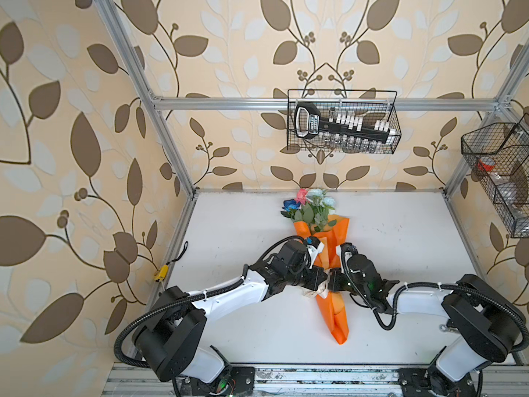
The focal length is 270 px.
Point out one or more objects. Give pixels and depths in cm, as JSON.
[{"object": "yellow tape measure", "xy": [162, 273], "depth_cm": 99.1}, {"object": "aluminium base rail", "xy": [281, 394], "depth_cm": 74.1}, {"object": "black socket wrench set", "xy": [343, 128], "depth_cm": 85.7}]
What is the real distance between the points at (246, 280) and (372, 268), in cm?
32.6
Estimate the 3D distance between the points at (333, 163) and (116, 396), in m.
1.045
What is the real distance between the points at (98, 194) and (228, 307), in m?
0.511
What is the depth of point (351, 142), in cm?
89.9
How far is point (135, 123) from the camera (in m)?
0.894
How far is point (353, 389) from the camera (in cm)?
74.4
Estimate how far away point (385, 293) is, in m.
0.668
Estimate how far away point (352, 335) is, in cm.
84.3
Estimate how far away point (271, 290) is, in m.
0.623
